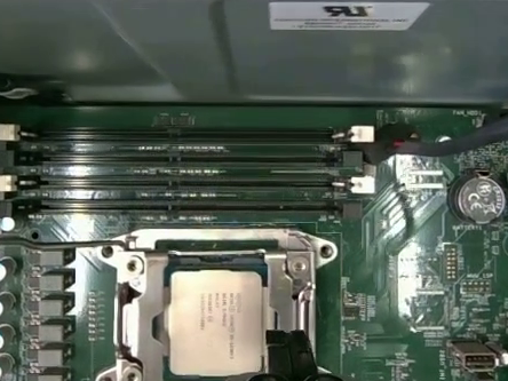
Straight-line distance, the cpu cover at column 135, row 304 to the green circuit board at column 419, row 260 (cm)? 12.2 centimetres
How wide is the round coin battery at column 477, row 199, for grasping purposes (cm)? 2.4 centimetres
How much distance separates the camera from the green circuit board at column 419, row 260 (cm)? 19.7 centimetres
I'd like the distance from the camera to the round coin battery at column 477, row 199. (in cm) 19.2 centimetres
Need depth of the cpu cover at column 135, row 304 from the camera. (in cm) 18.2 centimetres
